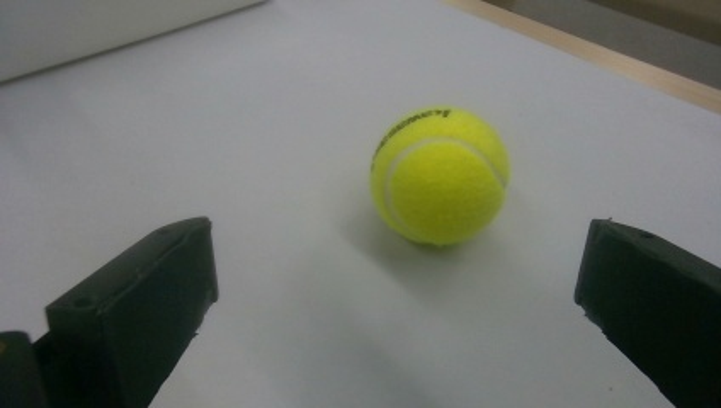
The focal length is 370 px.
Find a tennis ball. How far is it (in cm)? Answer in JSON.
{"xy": [441, 167], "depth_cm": 15.6}
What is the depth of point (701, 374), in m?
0.062
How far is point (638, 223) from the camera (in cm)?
21.9
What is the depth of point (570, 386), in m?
0.159
